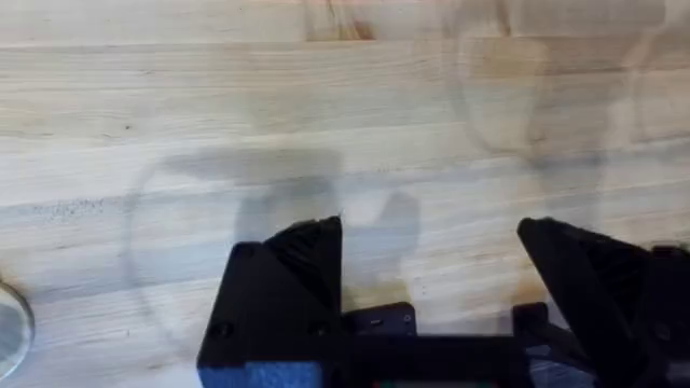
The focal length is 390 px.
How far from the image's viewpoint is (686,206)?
1.717ft

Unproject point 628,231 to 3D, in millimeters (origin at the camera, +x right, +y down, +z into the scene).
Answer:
(368, 43, 505)

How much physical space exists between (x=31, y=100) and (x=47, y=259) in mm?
143

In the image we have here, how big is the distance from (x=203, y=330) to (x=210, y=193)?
0.137 m

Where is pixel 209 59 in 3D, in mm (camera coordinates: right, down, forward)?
(-128, -134, 380)

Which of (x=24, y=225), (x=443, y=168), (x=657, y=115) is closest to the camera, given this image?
(x=24, y=225)

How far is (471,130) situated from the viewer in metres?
0.447

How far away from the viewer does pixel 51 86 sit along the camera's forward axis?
351 mm

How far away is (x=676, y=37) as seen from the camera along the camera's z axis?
1.648 feet

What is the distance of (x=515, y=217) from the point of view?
0.467m

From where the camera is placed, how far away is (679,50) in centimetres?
50.5

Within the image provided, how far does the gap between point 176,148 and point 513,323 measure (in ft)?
1.402

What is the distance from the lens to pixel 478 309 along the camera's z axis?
1.521 feet

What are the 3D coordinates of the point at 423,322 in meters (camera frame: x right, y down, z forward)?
(0.093, 0.143, 0.449)

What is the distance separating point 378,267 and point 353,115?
0.167 metres

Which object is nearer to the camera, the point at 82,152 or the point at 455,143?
the point at 82,152

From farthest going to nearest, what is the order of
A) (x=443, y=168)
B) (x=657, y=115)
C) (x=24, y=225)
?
(x=657, y=115) > (x=443, y=168) > (x=24, y=225)

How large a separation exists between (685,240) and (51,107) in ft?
2.479

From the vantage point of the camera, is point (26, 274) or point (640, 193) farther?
point (640, 193)

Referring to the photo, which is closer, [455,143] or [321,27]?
[321,27]

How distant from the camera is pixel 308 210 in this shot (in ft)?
1.347

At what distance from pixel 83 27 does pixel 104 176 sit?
135 mm

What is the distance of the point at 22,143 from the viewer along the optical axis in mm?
349
